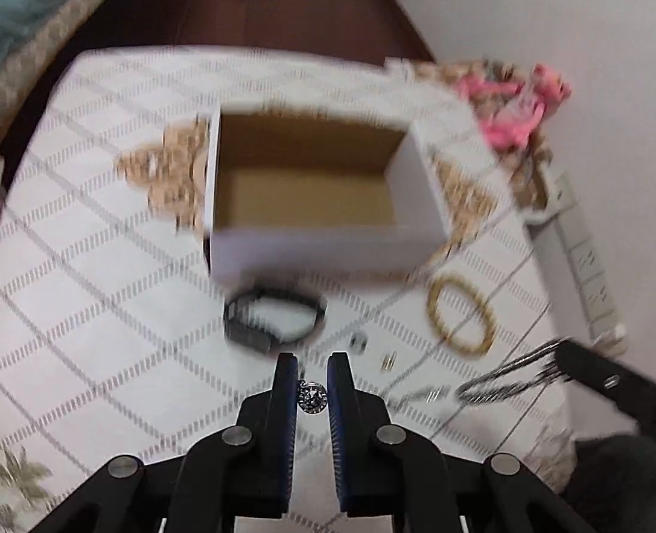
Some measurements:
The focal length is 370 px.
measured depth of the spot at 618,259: 0.613 metres
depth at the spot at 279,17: 1.275 metres
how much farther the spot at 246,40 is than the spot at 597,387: 1.008 metres
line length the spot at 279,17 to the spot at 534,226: 1.252 metres
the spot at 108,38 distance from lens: 0.984 metres
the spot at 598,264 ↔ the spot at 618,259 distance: 0.056 metres
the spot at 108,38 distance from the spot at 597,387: 1.536 metres
